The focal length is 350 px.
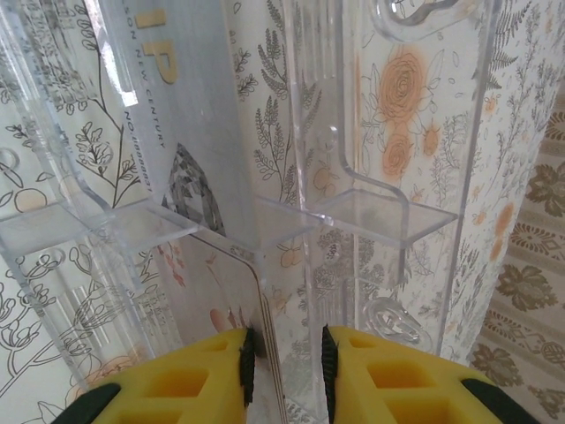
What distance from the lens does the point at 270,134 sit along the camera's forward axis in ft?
0.529

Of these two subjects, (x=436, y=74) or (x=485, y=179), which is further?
(x=485, y=179)

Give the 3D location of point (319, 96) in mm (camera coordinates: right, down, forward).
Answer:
(17, -57, 171)

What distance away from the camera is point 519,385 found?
0.491 meters

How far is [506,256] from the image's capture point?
47.3 centimetres

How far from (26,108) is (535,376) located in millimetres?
620

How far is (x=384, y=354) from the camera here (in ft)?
0.237

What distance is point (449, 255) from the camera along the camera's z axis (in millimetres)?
330

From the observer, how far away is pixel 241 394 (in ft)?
0.235

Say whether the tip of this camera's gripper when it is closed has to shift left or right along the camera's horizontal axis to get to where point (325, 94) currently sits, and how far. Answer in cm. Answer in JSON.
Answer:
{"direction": "right", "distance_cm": 1.9}

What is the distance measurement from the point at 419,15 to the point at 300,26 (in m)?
0.088

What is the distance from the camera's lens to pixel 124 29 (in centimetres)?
10.3

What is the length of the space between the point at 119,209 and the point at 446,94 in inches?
8.63

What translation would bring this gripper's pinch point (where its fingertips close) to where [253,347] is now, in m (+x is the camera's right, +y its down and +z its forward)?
(-0.010, 0.002, 0.001)

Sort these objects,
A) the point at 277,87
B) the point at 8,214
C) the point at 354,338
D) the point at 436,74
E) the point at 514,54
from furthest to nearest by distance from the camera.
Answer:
the point at 514,54 → the point at 436,74 → the point at 277,87 → the point at 8,214 → the point at 354,338

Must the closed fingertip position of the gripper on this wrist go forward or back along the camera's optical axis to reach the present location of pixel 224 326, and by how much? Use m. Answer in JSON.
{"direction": "forward", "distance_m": 0.020}

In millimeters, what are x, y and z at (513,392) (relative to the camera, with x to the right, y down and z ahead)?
(335, 265, 500)

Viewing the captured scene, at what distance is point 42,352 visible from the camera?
0.431 feet

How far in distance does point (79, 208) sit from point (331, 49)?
13.0 centimetres

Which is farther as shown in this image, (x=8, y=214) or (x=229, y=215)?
(x=8, y=214)

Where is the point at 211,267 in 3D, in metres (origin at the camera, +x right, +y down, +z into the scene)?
(-0.023, 0.017, 0.107)

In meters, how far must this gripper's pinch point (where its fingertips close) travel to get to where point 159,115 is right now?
0.075

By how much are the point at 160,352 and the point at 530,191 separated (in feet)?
1.533

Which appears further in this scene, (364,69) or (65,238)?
(364,69)

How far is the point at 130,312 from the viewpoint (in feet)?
0.485

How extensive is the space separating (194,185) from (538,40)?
13.41 inches

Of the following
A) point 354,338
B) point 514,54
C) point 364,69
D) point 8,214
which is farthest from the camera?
point 514,54
